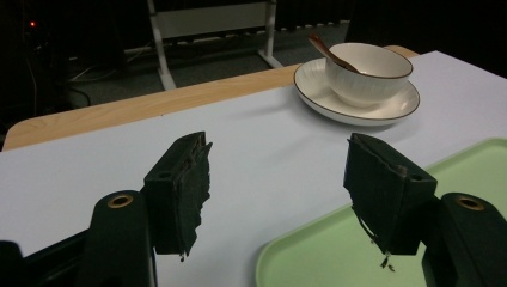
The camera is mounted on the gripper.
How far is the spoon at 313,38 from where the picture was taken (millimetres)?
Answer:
275 millimetres
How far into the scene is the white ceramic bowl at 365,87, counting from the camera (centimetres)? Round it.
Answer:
33 centimetres
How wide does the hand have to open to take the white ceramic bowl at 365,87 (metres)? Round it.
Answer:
0.10 metres
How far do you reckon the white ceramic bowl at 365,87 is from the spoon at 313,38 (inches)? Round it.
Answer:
4 inches
